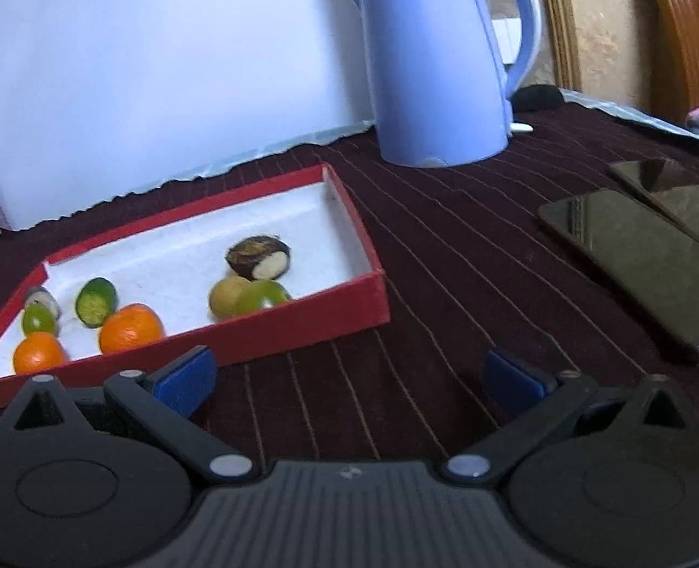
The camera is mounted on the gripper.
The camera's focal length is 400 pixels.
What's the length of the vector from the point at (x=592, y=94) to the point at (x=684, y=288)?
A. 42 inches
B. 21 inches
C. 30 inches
C. 30 inches
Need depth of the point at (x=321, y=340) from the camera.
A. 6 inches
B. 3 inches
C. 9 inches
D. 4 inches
C. 9 inches
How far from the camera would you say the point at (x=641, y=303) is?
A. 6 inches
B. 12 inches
A. 6 inches
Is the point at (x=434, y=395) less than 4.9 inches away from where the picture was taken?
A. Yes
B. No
B. No
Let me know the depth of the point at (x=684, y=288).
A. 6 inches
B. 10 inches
A. 6 inches
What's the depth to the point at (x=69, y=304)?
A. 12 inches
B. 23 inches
A. 12 inches
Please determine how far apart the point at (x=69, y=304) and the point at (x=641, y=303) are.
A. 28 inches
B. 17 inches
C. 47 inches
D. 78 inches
B. 17 inches
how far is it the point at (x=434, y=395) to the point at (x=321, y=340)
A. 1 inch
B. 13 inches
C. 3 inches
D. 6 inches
C. 3 inches
